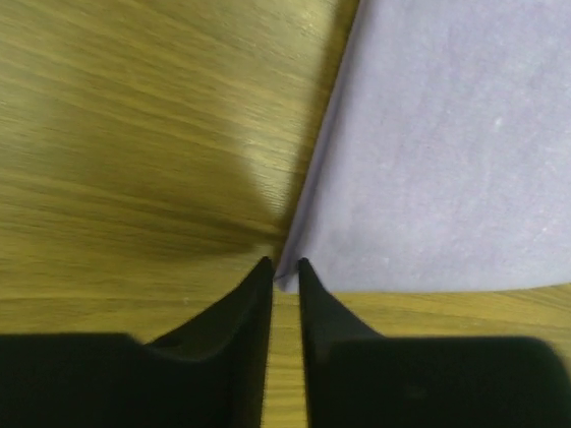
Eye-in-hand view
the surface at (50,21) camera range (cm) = 10
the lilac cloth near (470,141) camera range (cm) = 16
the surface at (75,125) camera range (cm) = 12
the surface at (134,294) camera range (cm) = 15
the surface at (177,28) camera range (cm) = 11
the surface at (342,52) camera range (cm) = 13
